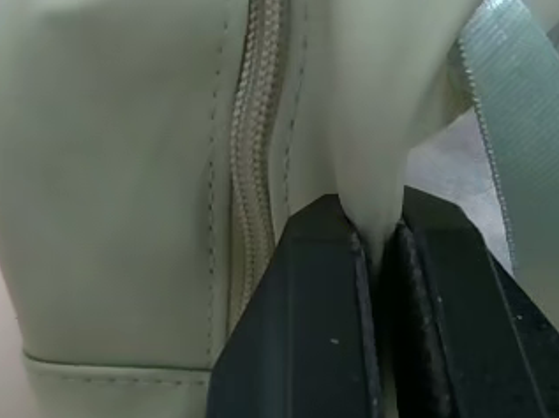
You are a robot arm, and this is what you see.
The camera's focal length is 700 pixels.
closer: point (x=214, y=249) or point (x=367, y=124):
point (x=367, y=124)
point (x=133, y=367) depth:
5 inches
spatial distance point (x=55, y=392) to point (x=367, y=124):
3 inches
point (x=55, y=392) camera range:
5 inches
